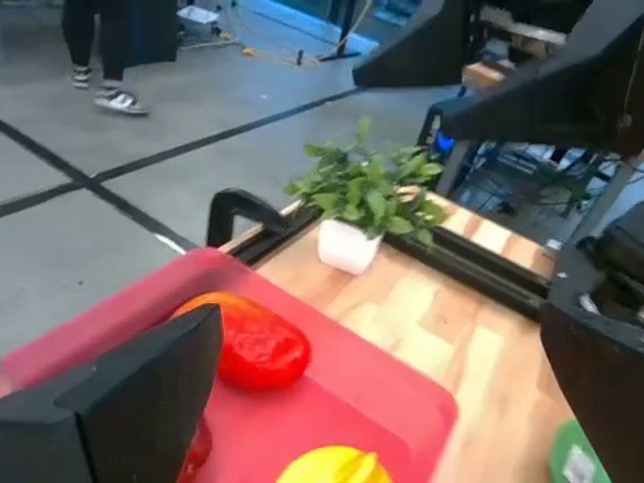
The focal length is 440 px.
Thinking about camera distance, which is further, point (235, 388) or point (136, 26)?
point (136, 26)

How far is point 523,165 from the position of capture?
2667 mm

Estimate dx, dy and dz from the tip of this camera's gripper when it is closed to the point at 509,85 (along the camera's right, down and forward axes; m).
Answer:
(0.051, -0.077, 0.045)

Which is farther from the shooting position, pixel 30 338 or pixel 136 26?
pixel 136 26

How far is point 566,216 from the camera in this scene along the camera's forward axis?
97.53 inches

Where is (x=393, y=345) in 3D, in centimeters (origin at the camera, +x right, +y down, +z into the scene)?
(7.2, 10.4, 43.2)

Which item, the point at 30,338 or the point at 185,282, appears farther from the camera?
the point at 30,338

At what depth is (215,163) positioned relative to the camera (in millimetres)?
2382

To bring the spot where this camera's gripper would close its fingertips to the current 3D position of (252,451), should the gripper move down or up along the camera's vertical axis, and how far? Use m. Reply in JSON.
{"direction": "down", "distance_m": 0.134}

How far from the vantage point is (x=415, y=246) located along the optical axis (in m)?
0.551

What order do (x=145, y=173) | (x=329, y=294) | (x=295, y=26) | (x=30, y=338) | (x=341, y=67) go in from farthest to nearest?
(x=295, y=26) > (x=341, y=67) > (x=145, y=173) > (x=30, y=338) > (x=329, y=294)

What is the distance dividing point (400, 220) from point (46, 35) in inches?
151.89

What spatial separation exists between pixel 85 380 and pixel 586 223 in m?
1.819

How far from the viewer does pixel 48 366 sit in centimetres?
28.1

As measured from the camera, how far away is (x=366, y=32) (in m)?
4.577

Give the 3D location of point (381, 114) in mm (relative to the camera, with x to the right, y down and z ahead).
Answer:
(490, -1032, 3527)

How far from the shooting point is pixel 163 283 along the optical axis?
0.360 metres

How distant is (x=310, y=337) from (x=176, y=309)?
11.7 cm

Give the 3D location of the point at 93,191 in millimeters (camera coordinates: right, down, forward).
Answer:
(-1003, -221, 1968)

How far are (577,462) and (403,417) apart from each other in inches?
5.29

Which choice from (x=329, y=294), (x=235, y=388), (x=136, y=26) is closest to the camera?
(x=235, y=388)

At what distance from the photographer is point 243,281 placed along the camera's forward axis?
381 mm

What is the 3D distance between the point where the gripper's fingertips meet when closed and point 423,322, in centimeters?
37.4

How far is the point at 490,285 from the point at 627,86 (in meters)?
0.391

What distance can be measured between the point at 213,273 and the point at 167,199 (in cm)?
176.8

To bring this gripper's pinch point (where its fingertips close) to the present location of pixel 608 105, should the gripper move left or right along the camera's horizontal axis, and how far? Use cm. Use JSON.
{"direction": "right", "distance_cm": 9.4}

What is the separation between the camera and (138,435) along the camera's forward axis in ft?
0.239
